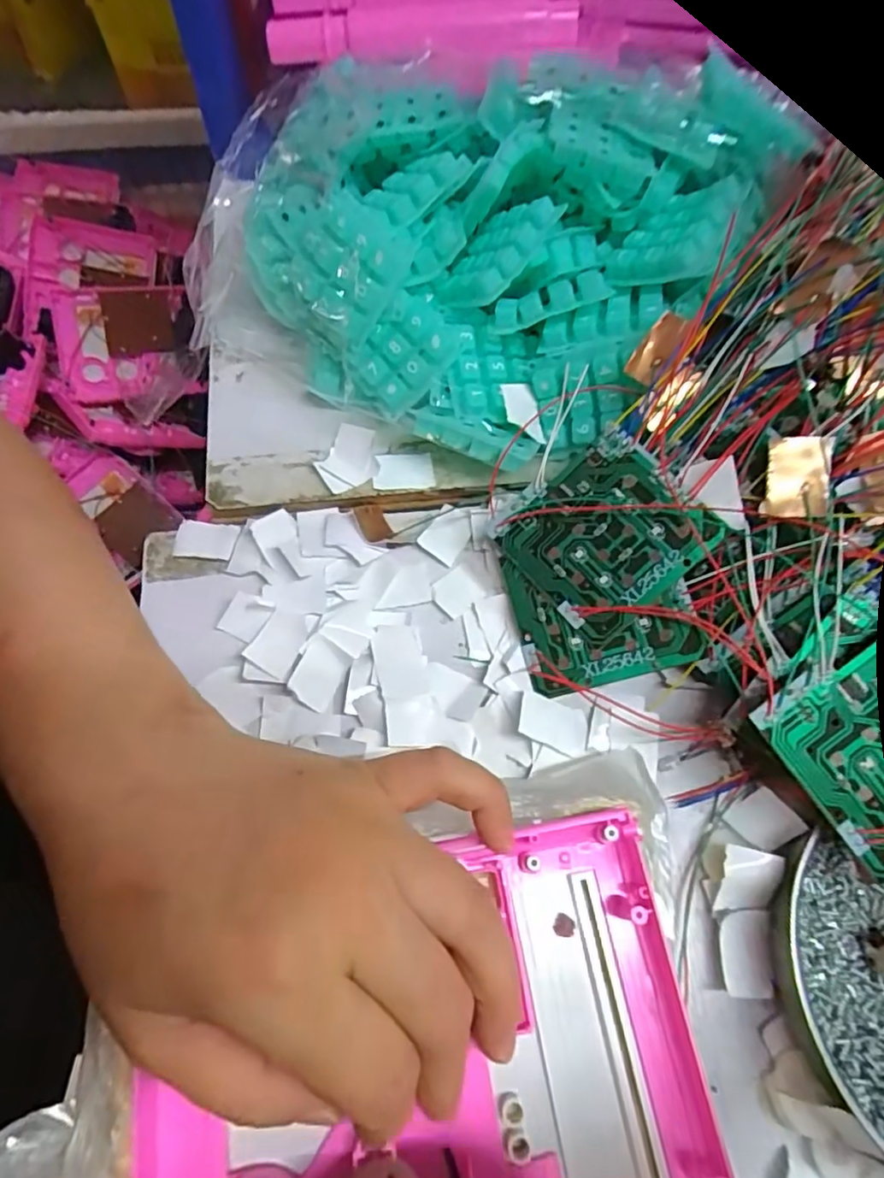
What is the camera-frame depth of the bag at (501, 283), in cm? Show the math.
Edges: (186, 255), (737, 255)
Physical size across the line of sight ≈ 27.7 cm
Apparent size = 737 - 186 = 551 px
Focal length ≈ 590 px
Depth = focal length × physical size / apparent size = 590 × 27.7 / 551 = 29.7 cm
